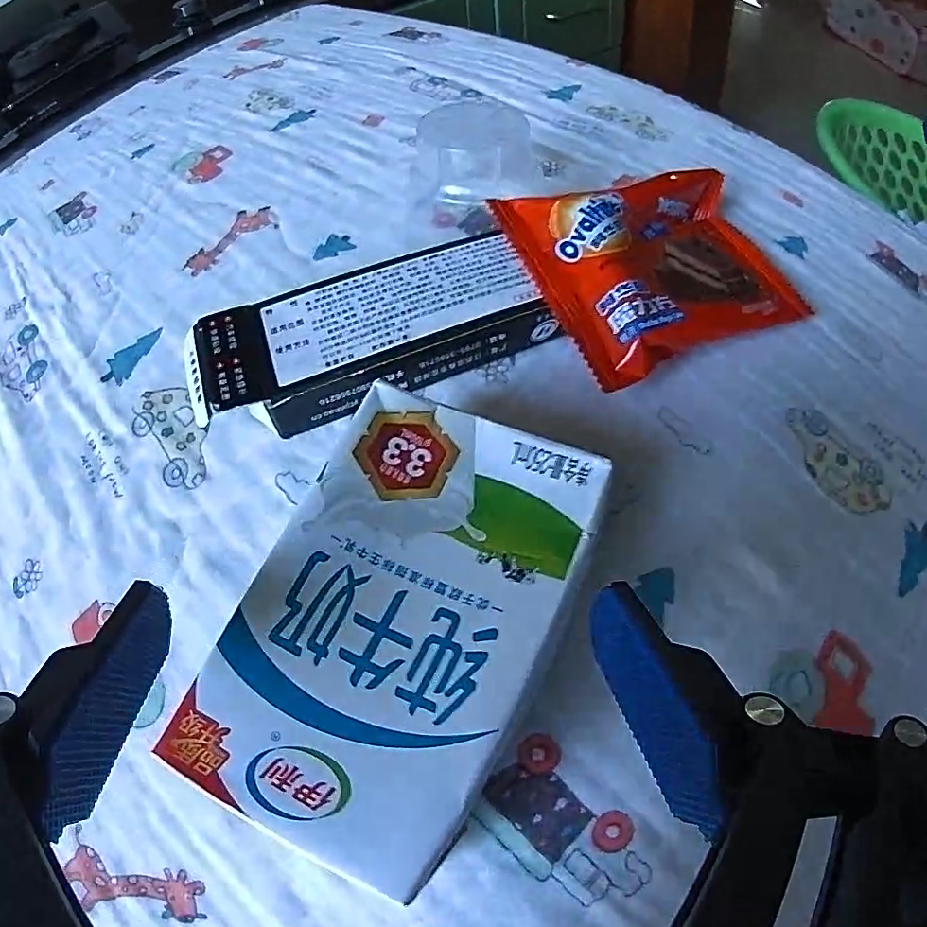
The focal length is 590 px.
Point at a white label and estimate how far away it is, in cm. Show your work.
Position in the image: (347, 321)
Edge pixels: (270, 348), (520, 260)
Apparent size = sqrt((520 - 270)^2 + (348 - 260)^2) = 265 px
True size: about 9.1 cm
Depth = focal length * true size / apparent size = 590 * 9.1 / 265 = 20.3 cm
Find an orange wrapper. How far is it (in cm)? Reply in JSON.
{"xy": [641, 273], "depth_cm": 17.4}
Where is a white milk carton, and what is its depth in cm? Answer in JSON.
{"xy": [353, 705], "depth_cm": 10.9}
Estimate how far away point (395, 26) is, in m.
0.395
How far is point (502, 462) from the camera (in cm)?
13.6
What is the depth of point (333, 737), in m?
0.106
